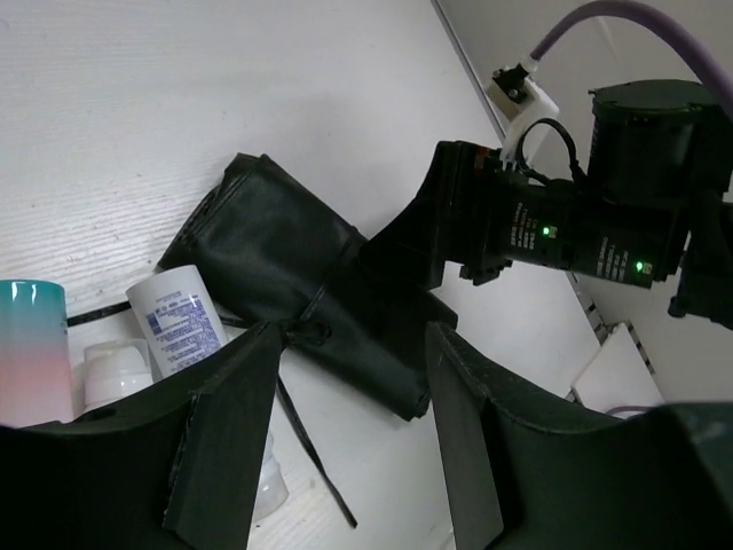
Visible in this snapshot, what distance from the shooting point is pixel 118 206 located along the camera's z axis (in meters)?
0.298

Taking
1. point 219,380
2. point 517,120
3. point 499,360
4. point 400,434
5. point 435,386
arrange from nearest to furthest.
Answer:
point 219,380 → point 435,386 → point 517,120 → point 400,434 → point 499,360

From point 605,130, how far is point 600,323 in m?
0.493

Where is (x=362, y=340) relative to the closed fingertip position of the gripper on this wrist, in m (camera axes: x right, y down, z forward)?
(0.000, 0.030, 0.198)

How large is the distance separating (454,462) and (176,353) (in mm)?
202

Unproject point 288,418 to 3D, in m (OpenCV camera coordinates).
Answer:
(-0.060, 0.100, 0.326)

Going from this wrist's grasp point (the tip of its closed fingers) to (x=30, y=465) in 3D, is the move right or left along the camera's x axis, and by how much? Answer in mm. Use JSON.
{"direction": "left", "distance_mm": 29}

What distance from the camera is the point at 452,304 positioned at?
0.465 metres

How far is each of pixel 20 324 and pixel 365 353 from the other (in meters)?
0.216

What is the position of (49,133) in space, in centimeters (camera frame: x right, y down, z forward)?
(-20.7, -9.6, 28.6)

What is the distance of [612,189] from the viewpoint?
259 mm

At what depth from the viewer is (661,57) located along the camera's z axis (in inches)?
21.14

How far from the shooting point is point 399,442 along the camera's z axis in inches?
14.84

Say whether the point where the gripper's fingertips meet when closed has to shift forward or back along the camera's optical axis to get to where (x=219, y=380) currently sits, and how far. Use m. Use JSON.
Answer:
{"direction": "back", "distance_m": 0.057}

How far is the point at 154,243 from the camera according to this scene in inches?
12.02

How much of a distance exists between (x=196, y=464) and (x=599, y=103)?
262mm

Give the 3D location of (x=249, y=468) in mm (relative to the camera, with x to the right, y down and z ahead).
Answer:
(-30, 47, 112)

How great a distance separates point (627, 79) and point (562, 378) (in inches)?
15.29

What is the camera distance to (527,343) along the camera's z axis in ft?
1.707

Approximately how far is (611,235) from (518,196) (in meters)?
0.064

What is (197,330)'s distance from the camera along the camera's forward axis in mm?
261

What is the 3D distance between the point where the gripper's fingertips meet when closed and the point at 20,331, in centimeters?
17.5

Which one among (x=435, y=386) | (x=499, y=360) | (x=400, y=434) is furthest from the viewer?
(x=499, y=360)

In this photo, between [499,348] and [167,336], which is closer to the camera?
[167,336]

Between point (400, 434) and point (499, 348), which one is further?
point (499, 348)

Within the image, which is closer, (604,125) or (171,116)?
(604,125)

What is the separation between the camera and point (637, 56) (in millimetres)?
553
